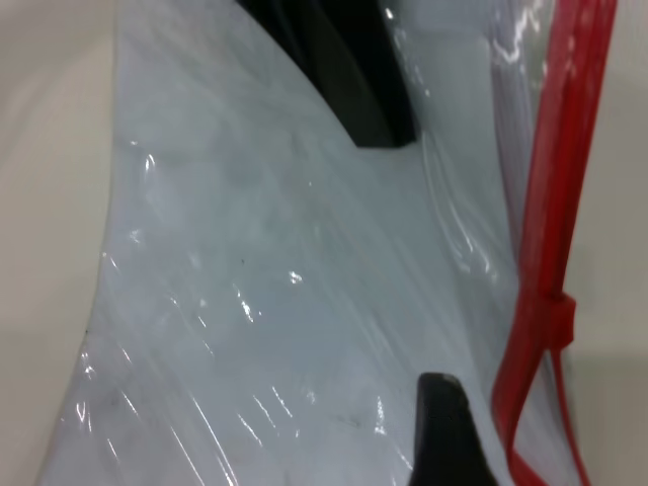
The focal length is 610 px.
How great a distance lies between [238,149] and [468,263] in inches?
4.84

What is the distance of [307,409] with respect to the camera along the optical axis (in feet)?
0.857

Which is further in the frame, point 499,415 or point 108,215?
point 108,215

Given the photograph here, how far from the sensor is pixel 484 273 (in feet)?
0.871

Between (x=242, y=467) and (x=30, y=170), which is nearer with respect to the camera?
(x=242, y=467)

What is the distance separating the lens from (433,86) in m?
0.290

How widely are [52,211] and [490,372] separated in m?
0.229

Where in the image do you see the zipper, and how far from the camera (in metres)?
(552, 233), 0.258 metres

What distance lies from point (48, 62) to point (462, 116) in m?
0.230

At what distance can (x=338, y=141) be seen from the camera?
0.958ft

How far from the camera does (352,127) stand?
0.944ft

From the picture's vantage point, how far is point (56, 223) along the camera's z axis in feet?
1.044

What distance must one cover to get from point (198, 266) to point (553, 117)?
173 mm

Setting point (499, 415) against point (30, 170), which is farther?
point (30, 170)

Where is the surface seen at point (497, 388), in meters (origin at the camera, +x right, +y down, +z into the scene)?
(0.069, 0.054, 0.240)

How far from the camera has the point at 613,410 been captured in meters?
0.233

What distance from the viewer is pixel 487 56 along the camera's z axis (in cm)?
28.9

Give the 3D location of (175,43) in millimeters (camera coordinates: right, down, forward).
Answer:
(-76, -109, 329)
